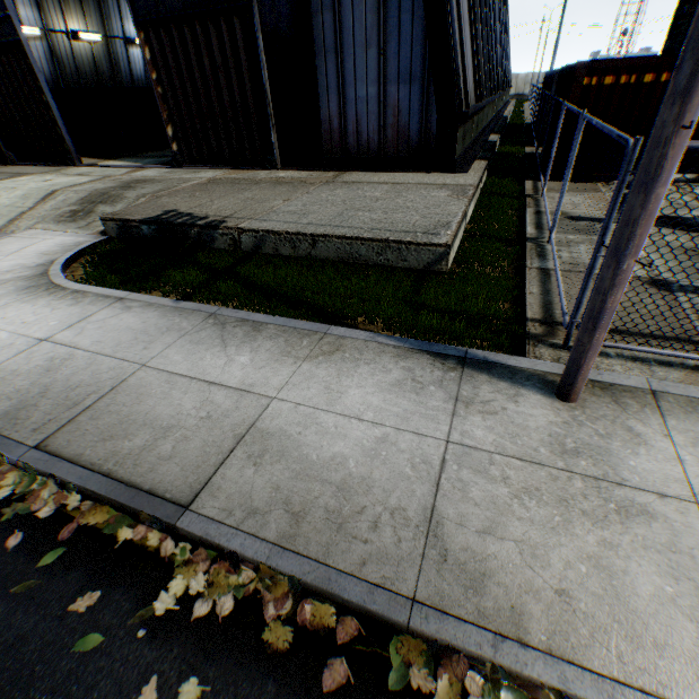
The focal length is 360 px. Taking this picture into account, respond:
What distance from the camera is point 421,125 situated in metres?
10.6

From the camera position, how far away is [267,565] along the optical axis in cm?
257

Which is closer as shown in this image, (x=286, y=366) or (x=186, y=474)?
(x=186, y=474)

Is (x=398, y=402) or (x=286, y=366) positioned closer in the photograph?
(x=398, y=402)

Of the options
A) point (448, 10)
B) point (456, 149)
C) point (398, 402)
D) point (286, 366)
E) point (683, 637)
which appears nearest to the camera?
point (683, 637)

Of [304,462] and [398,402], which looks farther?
[398,402]

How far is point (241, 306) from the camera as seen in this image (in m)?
5.82

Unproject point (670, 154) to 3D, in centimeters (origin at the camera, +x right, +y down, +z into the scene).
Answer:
(208, -127, 231)

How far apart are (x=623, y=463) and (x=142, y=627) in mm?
3835

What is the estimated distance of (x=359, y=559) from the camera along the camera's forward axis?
253 centimetres

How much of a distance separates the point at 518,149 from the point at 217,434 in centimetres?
1946

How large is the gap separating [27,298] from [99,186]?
24.8 ft

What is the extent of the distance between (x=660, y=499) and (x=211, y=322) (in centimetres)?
529

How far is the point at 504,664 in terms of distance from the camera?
2.05m

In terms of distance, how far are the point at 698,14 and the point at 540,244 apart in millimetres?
5418

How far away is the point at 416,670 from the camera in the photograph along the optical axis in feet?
7.14

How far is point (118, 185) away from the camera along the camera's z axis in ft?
38.8

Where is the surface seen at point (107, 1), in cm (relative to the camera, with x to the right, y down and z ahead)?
(-1648, -2374, 2452)

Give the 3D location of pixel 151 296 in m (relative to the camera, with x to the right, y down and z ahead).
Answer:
(-3.33, -0.90, 6.10)

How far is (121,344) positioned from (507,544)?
5041mm

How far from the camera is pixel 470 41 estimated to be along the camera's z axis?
39.7 feet

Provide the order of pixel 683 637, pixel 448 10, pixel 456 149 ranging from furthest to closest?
1. pixel 456 149
2. pixel 448 10
3. pixel 683 637

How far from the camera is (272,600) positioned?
8.24 feet
